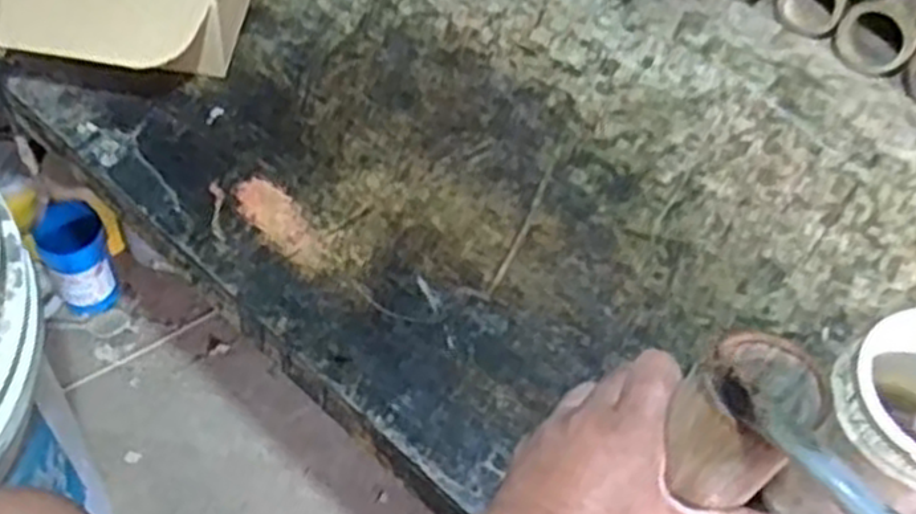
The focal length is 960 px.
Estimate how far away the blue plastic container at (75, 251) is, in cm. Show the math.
Endpoints: (59, 200), (90, 317)
True size: about 15.6 cm
Apparent size = sqrt((90 - 59)^2 + (317 - 200)^2) = 121 px
Distance from the camera = focal length * true size / apparent size = 960 * 15.6 / 121 = 123.8 cm
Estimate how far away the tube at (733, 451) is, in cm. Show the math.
Endpoints: (741, 331), (741, 508)
True size: about 8.0 cm
Apparent size = 508 - 331 = 177 px
Distance from the camera = focal length * true size / apparent size = 960 * 8.0 / 177 = 43.4 cm
